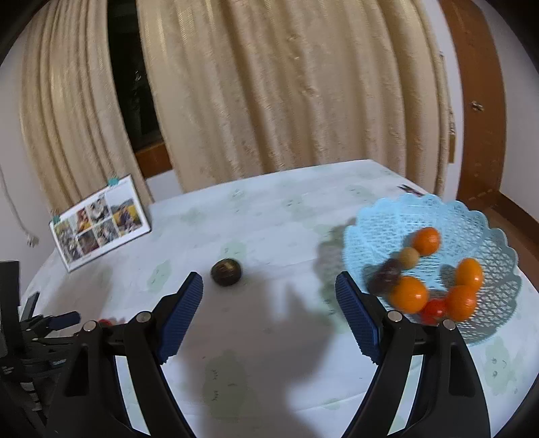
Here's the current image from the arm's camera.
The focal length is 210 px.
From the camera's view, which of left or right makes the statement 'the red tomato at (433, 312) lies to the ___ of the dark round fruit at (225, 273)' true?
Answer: right
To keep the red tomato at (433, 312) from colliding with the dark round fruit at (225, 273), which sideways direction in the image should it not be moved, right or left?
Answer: left
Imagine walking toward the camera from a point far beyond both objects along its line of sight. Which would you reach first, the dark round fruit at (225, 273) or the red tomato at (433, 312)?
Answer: the dark round fruit
